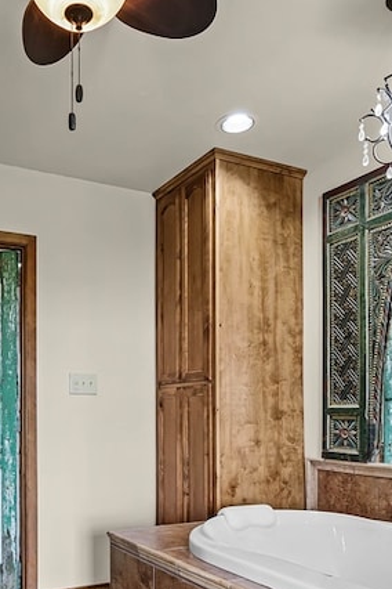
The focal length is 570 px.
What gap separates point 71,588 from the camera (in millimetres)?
2838

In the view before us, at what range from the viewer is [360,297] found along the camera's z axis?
3.05 metres

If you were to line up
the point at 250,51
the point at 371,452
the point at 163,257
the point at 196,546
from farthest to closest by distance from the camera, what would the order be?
the point at 163,257 > the point at 371,452 > the point at 250,51 > the point at 196,546

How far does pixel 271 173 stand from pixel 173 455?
163cm

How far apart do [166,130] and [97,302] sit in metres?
0.99

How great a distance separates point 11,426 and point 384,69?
242cm

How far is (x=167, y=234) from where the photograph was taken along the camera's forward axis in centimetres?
345

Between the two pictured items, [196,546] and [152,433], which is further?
[152,433]

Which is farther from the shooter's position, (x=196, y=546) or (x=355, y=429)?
(x=355, y=429)

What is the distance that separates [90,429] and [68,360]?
1.36 feet

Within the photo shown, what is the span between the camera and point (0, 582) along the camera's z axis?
2.81 m

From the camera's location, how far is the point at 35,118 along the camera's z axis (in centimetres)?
270

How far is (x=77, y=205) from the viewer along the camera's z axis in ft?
11.0

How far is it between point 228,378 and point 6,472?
1.36m

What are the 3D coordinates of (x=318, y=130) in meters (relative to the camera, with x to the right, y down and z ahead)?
(0.55, -0.74, 3.00)

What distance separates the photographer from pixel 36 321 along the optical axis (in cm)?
304

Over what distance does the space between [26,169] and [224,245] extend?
1.17 meters

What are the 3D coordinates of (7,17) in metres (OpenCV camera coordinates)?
(-0.65, -0.91, 2.03)

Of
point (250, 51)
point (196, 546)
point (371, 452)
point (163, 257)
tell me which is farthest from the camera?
point (163, 257)

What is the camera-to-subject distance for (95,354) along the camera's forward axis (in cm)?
321

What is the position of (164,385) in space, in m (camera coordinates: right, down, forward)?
(-0.19, 0.54, 3.30)

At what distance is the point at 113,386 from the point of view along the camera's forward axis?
324 cm

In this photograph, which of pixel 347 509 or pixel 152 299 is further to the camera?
pixel 152 299
